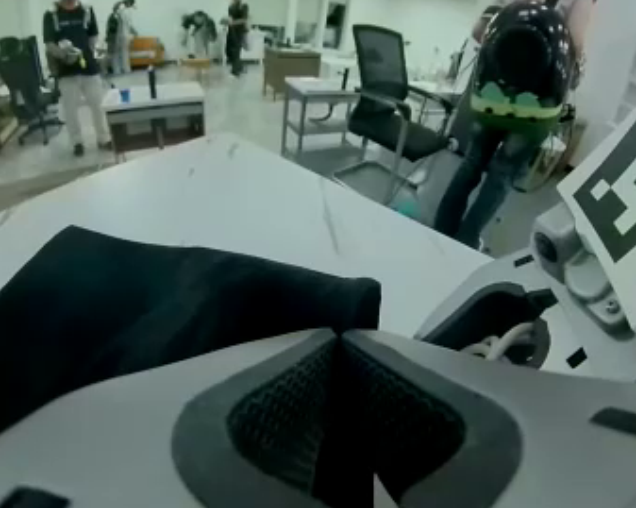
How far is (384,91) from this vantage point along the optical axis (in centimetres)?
143.7

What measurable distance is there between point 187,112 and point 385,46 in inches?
49.83

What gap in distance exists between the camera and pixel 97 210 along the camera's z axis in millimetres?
314

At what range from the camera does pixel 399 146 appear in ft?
4.396

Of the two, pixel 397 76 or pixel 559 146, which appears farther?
pixel 397 76

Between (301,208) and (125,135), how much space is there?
1.845 metres

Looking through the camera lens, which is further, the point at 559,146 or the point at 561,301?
the point at 559,146

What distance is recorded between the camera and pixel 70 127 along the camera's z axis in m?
2.090

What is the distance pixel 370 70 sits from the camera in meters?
1.336

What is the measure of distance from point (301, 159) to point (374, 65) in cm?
102.9

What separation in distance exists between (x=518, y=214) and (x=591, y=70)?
2.118 m

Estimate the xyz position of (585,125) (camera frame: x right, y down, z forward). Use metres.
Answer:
(2.969, -1.258, 2.180)

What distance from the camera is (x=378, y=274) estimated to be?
30.4 cm

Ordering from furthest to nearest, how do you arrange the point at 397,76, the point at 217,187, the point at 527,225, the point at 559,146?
the point at 527,225 → the point at 397,76 → the point at 559,146 → the point at 217,187

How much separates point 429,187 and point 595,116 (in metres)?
2.325

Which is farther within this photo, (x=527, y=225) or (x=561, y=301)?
(x=527, y=225)

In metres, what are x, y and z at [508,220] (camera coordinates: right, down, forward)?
(1.340, -0.191, 1.772)

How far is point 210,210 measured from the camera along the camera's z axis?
34.5 cm

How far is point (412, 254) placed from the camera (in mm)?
330

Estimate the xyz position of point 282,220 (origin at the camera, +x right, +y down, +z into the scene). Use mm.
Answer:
(-44, -41, 350)

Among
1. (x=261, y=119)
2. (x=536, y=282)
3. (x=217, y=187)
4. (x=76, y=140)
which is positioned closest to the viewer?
(x=536, y=282)

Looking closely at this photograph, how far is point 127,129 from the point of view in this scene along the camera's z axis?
159.7 centimetres
